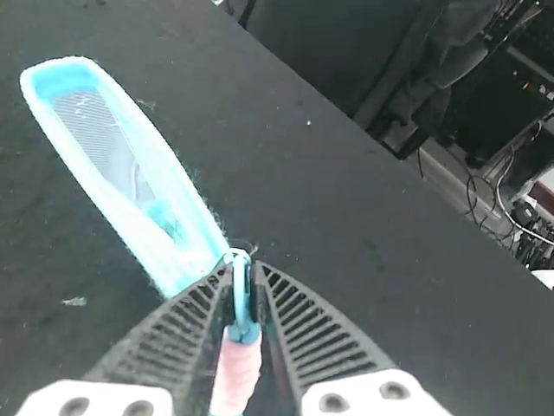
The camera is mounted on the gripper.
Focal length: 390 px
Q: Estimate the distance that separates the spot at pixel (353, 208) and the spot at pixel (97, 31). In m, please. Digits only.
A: 0.347
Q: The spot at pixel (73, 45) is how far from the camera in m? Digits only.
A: 0.426
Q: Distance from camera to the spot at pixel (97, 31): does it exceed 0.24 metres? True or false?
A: True.
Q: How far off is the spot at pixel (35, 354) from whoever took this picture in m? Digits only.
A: 0.278
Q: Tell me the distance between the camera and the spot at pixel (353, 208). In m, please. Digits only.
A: 0.412
